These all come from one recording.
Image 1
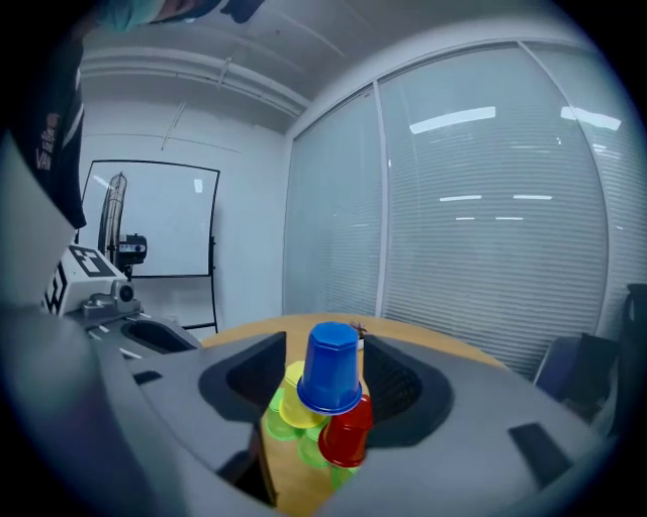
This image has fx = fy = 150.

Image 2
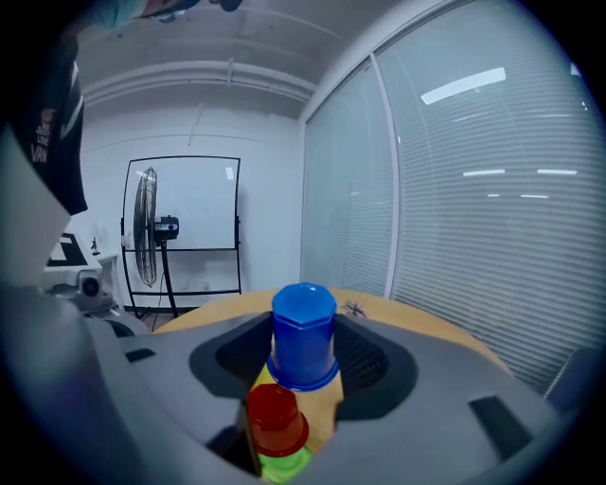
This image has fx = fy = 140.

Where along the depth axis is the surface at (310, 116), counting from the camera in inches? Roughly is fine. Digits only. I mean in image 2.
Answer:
53
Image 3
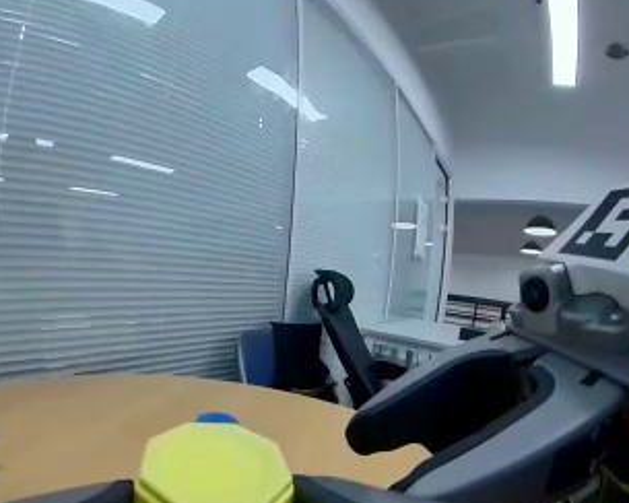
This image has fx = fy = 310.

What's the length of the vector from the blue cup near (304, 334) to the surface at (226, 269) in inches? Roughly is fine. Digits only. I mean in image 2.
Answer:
63
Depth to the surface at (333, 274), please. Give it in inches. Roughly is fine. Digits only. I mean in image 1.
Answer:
41
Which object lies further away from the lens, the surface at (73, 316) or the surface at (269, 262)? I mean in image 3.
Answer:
surface at (269, 262)
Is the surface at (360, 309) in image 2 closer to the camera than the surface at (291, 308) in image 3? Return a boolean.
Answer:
true
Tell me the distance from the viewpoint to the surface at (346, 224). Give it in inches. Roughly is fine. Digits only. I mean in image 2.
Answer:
37
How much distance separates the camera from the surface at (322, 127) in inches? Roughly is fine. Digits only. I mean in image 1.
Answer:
45
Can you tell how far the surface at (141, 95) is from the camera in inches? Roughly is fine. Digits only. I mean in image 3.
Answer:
27
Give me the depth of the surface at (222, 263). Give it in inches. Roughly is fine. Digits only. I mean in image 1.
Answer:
51
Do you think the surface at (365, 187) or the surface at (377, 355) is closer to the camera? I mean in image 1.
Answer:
surface at (377, 355)
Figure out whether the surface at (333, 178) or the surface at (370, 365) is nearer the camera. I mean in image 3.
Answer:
surface at (370, 365)
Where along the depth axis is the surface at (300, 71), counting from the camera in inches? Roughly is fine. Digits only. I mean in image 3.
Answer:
50
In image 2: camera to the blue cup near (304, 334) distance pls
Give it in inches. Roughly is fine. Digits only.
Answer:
4
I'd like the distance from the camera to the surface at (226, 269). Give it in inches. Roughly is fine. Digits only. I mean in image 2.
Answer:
56
